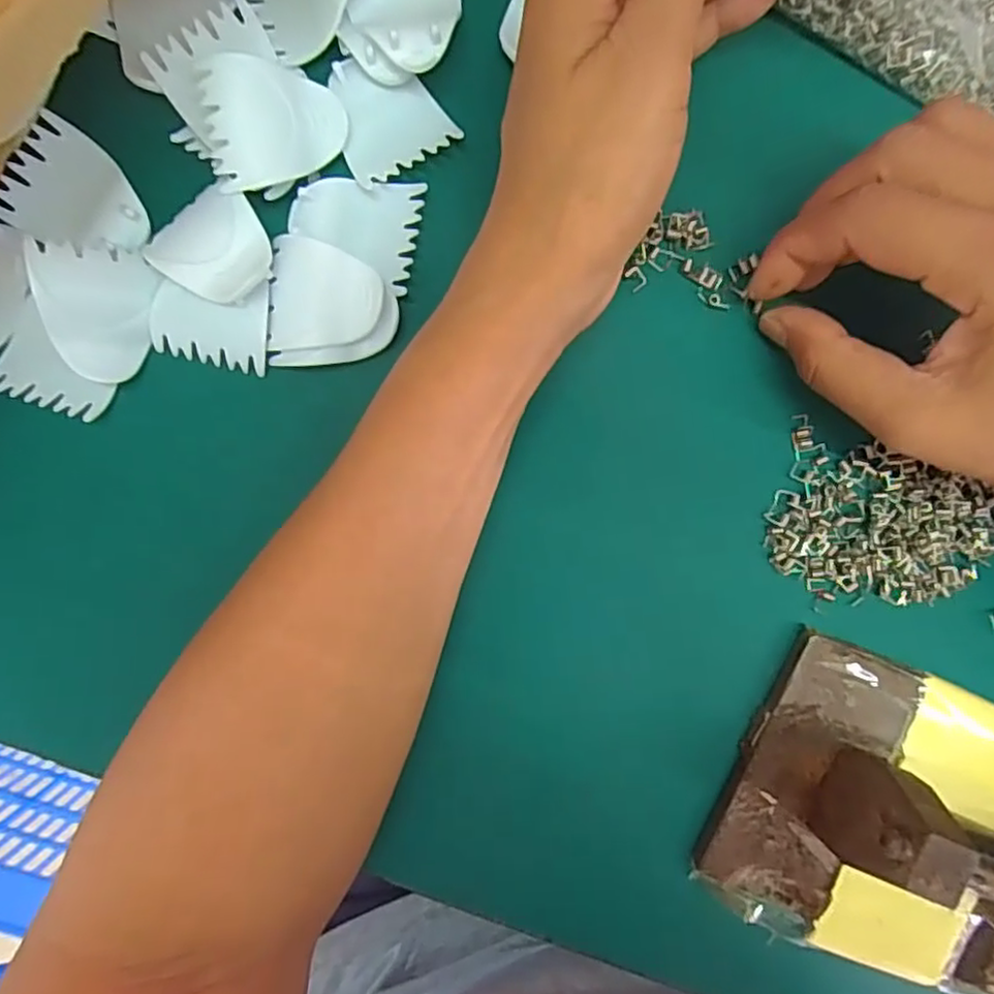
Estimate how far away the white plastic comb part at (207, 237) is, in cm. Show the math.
Opposite edges: (161, 274), (244, 196)
True size: about 3.9 cm
Apparent size = sqrt((244 - 161)^2 + (274 - 196)^2) = 114 px
Focal length: about 660 px
Depth = focal length * true size / apparent size = 660 * 3.9 / 114 = 22.6 cm
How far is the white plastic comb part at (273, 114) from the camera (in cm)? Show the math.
Opposite edges: (205, 122), (348, 122)
True size: about 4.8 cm
Apparent size = 348 - 205 = 143 px
Depth = focal length * true size / apparent size = 660 * 4.8 / 143 = 22.2 cm
